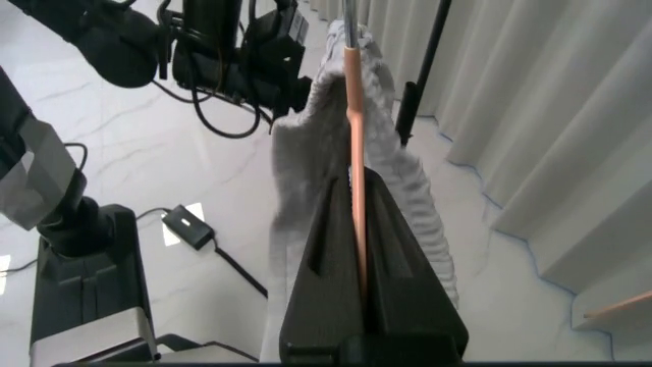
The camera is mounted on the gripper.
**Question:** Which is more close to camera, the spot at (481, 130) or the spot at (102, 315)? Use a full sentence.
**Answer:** Between the spot at (102, 315) and the spot at (481, 130), the nearer to the camera turns out to be the spot at (102, 315).

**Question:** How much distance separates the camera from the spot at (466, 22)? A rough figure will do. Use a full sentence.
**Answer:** Seen from the camera, the spot at (466, 22) lies at a depth of 1359 mm.

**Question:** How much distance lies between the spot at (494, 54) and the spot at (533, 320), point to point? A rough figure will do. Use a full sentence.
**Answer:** Measured point to point, the spot at (494, 54) and the spot at (533, 320) are 957 mm apart.

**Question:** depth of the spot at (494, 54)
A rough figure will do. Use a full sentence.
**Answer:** Looking through the camera, the spot at (494, 54) is about 1182 mm away.

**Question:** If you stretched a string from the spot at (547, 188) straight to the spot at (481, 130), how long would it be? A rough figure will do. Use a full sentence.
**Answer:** The Euclidean distance from the spot at (547, 188) to the spot at (481, 130) measures 363 mm.

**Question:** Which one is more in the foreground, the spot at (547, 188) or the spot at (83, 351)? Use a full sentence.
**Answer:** Between the spot at (547, 188) and the spot at (83, 351), the one more in the foreground is the spot at (83, 351).

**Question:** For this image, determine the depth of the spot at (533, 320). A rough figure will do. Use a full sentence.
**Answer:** In camera coordinates, the spot at (533, 320) has a depth of 1130 mm.

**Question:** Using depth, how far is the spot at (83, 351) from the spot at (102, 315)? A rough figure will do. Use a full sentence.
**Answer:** The segment joining the spot at (83, 351) and the spot at (102, 315) has a length of 52 mm.

